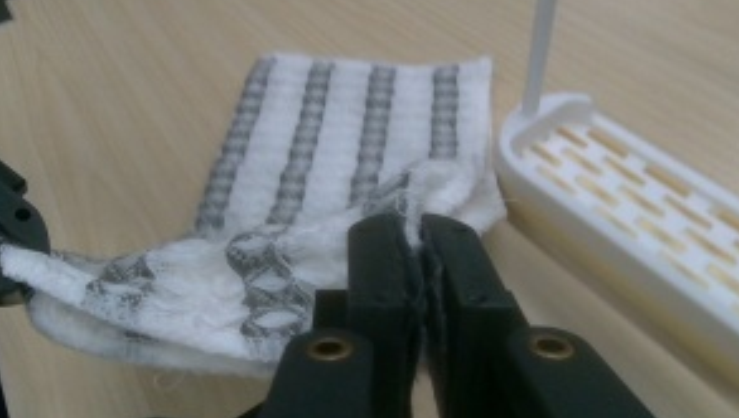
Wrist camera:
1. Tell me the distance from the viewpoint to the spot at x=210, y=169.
26.1 cm
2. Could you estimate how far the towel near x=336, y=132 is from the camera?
27.4 cm
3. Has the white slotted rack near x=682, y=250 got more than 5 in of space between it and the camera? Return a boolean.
True
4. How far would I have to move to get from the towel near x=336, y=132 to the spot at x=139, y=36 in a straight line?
15.9 cm
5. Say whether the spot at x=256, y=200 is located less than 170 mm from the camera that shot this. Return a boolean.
False
